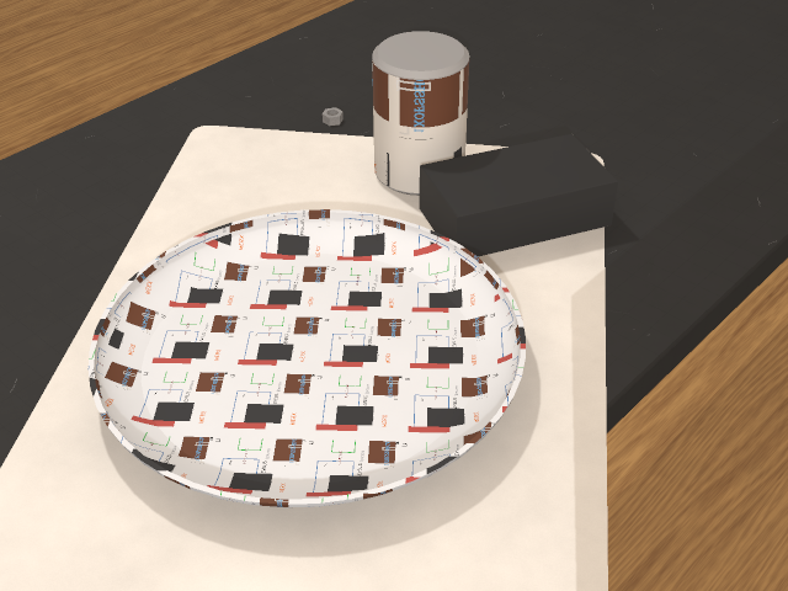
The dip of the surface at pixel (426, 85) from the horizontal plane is 89°.
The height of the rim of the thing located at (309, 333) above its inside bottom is 1.9 cm.
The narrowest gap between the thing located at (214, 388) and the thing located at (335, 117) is 16.5 cm.
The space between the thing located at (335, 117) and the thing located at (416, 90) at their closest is 6.7 cm.
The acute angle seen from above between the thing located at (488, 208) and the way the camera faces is 70°.
